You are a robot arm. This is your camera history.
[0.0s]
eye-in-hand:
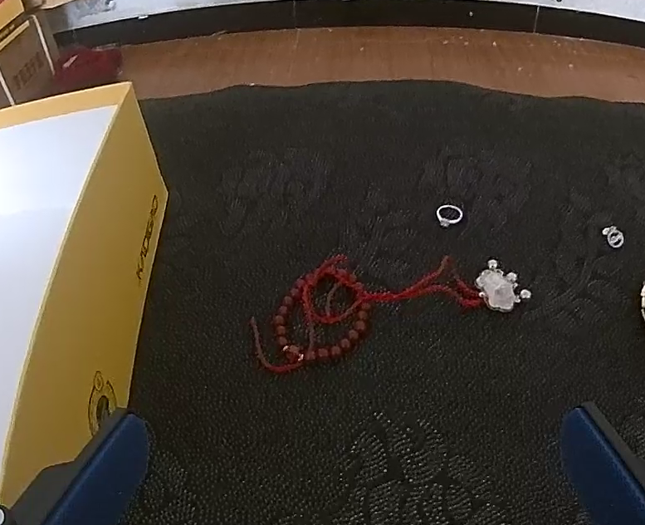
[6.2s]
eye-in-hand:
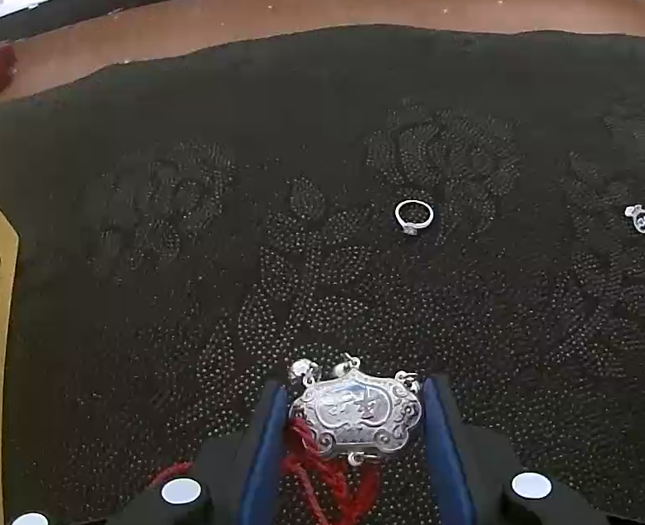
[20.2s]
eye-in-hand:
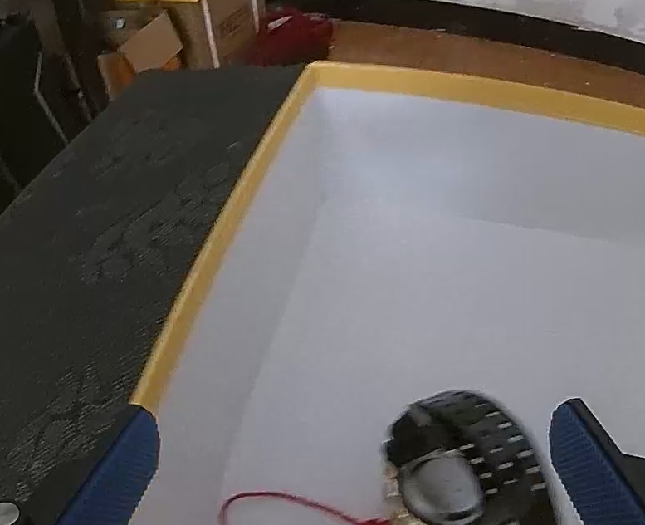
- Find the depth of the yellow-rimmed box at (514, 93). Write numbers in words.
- twenty-five centimetres
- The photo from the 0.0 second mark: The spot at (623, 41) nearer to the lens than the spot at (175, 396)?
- no
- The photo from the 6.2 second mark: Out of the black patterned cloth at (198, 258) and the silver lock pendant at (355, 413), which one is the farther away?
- the black patterned cloth
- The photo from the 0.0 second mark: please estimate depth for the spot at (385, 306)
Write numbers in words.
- thirty-two centimetres
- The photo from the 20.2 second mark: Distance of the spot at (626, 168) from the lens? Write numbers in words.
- twenty-five centimetres
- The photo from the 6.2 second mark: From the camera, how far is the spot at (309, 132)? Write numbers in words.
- twenty-nine centimetres
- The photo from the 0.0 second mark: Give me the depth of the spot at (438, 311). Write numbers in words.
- thirty-one centimetres
